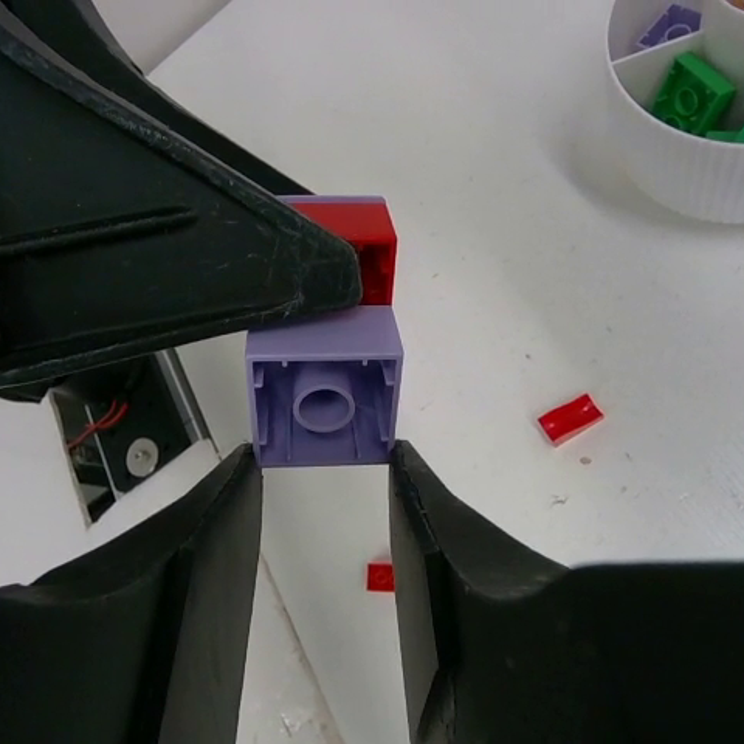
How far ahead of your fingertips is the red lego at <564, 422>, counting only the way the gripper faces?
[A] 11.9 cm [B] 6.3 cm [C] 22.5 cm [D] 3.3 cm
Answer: A
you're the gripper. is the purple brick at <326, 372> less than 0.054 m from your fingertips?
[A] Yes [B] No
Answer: A
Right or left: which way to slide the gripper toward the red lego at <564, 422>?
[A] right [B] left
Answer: A
